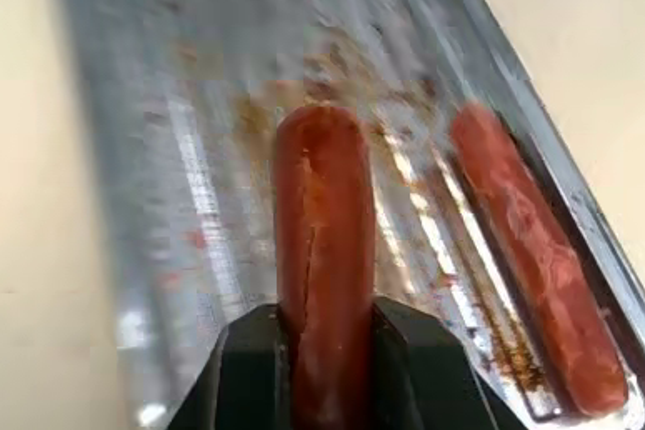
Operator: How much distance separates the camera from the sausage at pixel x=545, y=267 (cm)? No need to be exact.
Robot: 17 centimetres
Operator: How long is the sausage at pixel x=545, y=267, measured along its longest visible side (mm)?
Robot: 93 millimetres
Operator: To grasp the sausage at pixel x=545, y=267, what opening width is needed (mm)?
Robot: 16 millimetres
